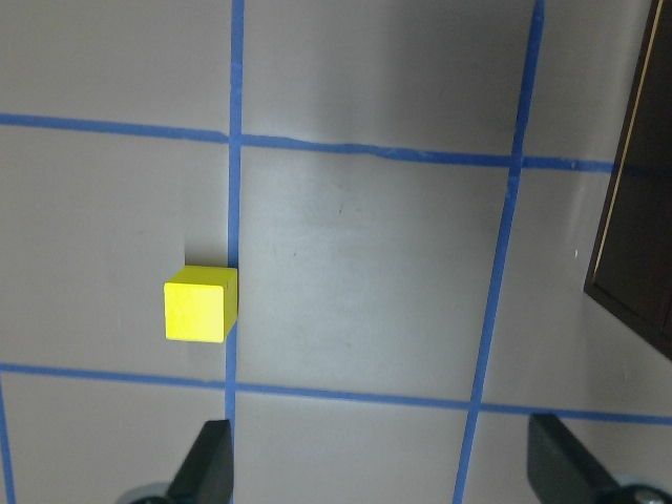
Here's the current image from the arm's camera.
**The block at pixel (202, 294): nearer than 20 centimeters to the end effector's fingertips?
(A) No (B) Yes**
(A)

